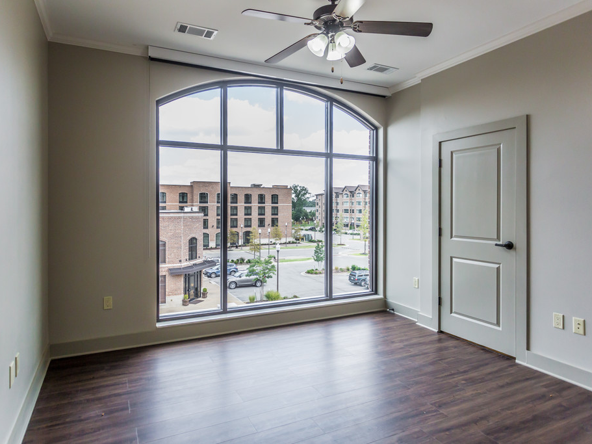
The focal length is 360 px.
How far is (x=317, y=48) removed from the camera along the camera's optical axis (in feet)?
8.30

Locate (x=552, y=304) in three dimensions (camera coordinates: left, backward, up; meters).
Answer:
(-2.07, -2.95, -0.67)

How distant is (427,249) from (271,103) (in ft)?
7.94

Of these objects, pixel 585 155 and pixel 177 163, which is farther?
pixel 177 163

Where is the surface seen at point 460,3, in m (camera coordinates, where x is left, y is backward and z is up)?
(-1.21, -2.69, 1.61)

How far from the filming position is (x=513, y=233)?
3.22m

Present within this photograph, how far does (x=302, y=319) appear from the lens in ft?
13.7

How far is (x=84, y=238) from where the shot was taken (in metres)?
3.20

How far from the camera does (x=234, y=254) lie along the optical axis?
12.9 ft

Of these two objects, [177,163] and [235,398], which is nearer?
[235,398]

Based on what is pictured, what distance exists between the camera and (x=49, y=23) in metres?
2.87

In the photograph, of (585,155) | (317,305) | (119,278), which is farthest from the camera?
(317,305)

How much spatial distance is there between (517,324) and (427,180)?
5.55ft

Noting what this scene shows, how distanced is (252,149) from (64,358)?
8.76ft

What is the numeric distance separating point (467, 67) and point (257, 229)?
8.95 feet

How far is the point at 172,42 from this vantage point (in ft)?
10.8

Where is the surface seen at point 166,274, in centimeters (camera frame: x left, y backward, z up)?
(131, -361, -53)

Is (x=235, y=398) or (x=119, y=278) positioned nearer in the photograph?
(x=235, y=398)

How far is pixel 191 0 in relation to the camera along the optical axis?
8.62 ft

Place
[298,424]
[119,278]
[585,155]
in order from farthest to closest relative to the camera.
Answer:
[119,278]
[585,155]
[298,424]

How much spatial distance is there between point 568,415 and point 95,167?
407cm

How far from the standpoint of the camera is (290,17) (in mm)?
2345

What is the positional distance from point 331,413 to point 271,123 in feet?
9.91
